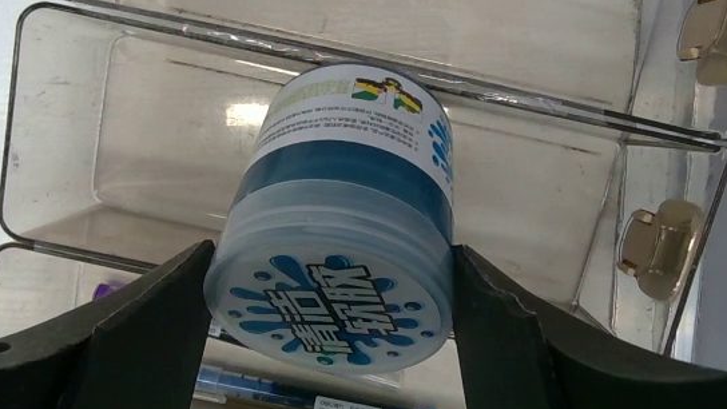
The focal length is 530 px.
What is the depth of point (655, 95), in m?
0.22
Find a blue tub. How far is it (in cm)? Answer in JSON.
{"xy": [336, 255], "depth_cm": 11.5}
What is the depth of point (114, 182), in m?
0.23
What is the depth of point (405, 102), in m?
0.15
